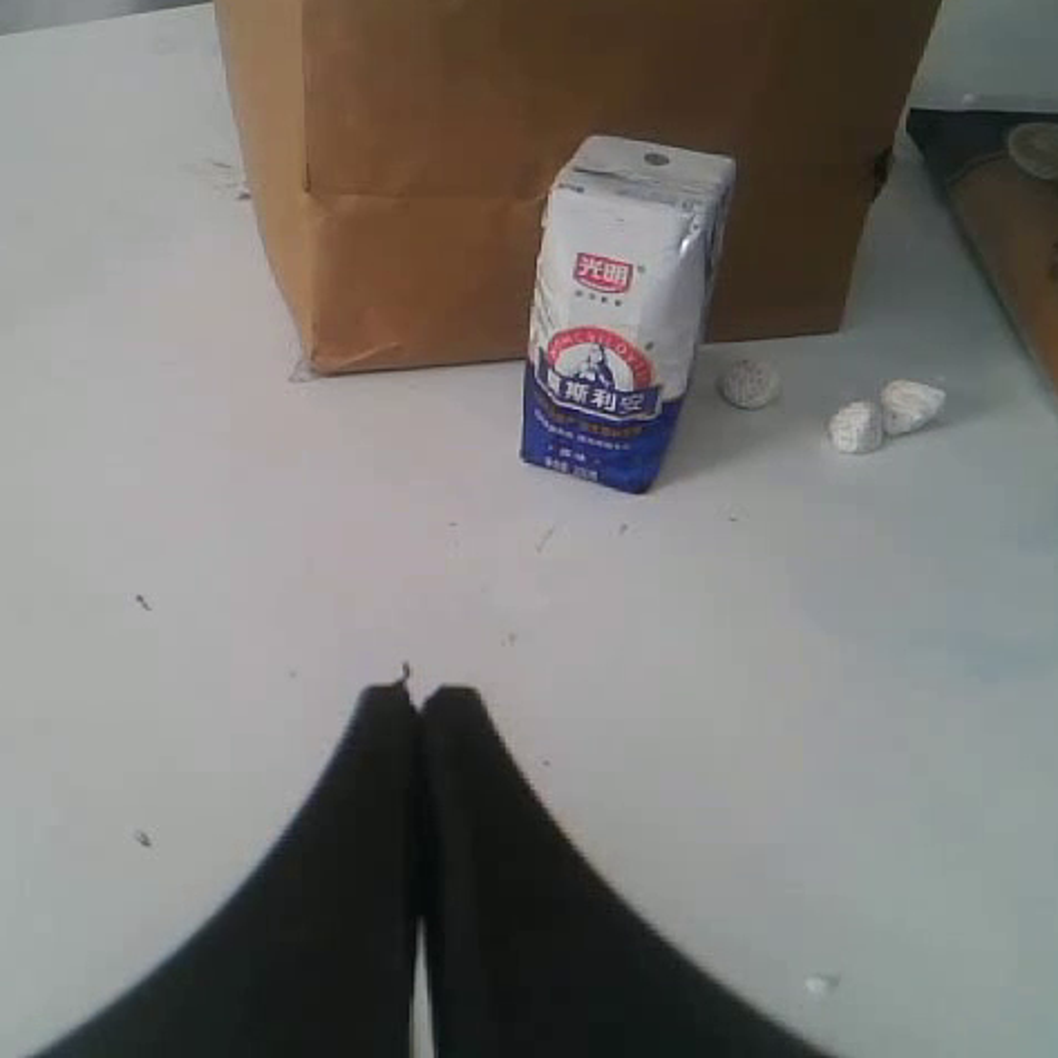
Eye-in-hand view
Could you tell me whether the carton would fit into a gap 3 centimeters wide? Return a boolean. False
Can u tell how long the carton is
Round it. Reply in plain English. The maximum extent of the carton is roughly 11 centimeters.
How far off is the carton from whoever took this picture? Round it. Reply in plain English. The carton lies at roughly 32 centimeters from the camera.
